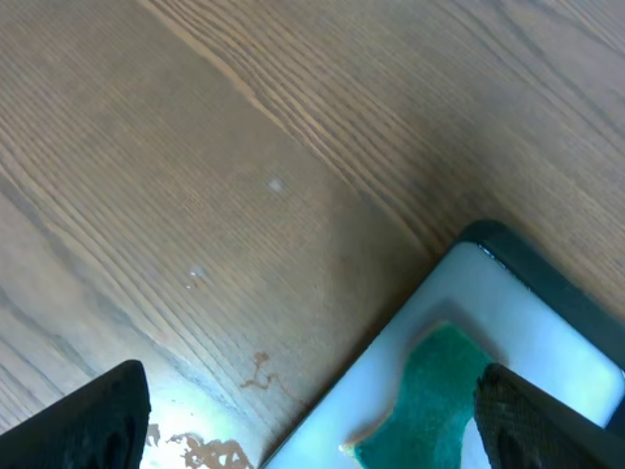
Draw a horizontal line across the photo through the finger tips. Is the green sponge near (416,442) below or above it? Below
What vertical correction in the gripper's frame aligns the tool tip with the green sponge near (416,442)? 170 millimeters down
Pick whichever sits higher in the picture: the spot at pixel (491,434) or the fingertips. The fingertips
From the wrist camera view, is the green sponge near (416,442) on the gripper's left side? No
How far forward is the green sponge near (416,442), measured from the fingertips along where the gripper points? 117 millimeters
